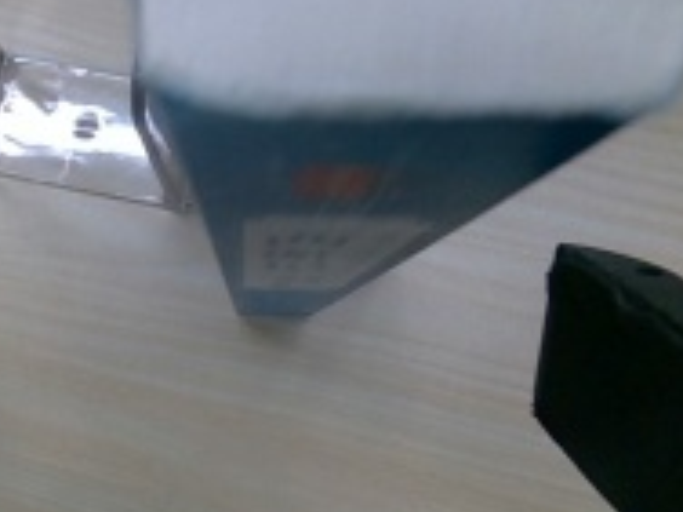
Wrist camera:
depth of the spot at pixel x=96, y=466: 26.8 centimeters.
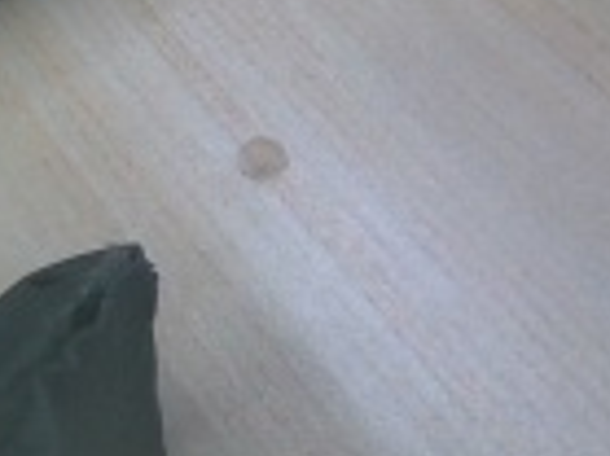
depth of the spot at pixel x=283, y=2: 13.4 centimeters.
